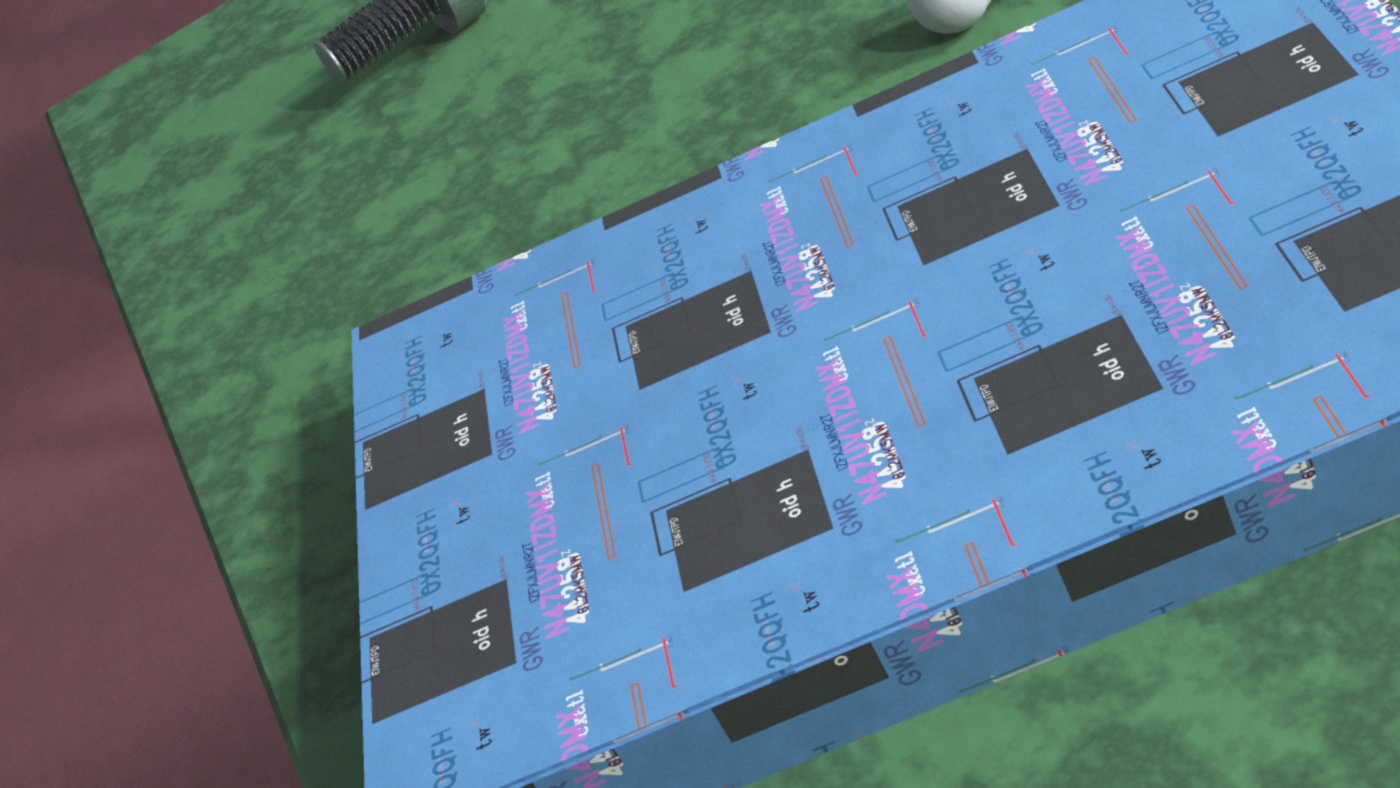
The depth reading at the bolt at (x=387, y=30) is 0.632 m.
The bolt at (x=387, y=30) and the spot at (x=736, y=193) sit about 0.198 m from each other.
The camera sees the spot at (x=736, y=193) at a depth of 0.476 m.
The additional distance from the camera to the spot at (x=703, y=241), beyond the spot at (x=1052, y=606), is 0.108 m.
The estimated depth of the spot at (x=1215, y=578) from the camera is 0.361 m.
